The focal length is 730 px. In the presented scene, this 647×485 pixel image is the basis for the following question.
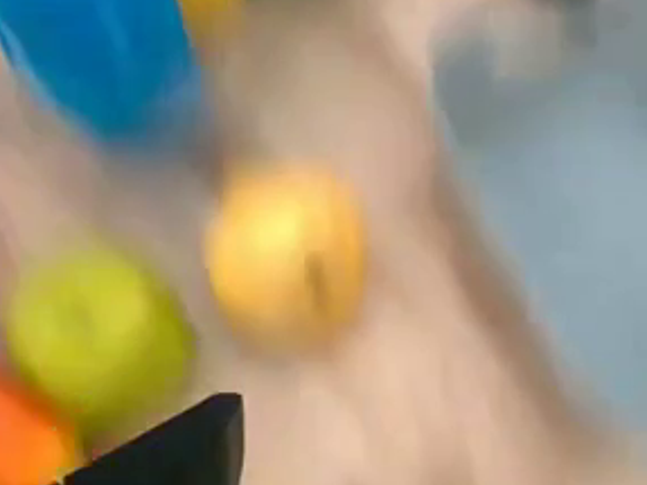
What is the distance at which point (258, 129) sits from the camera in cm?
40.4

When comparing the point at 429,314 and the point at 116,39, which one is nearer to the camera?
the point at 116,39

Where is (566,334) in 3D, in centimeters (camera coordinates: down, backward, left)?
(4.5, -34.1, -11.8)

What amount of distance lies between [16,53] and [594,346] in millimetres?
283

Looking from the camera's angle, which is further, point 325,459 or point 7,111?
point 7,111

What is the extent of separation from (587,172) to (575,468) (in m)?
0.153

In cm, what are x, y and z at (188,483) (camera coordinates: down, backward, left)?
(2.8, -8.2, 1.5)

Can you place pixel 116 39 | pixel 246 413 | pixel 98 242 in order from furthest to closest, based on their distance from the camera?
pixel 98 242 > pixel 246 413 > pixel 116 39

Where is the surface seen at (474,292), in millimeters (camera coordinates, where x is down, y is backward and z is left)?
(25, -355, -75)

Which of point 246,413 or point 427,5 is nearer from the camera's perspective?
point 246,413

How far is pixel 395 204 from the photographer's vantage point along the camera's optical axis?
1.243ft

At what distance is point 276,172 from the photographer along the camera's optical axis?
391 millimetres

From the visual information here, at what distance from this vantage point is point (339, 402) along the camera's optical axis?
13.24 inches

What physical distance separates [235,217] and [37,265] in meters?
0.127

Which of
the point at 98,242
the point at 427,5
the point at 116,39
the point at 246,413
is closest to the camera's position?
the point at 116,39

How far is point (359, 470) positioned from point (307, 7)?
266mm

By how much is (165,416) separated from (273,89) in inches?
7.37

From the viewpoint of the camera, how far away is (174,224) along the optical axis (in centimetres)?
38.2

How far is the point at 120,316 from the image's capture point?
294 millimetres

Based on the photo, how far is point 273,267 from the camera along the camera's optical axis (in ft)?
0.980

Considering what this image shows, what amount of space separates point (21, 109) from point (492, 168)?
0.850 ft

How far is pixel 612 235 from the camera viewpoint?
360mm

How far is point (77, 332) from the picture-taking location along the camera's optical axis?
0.957 feet
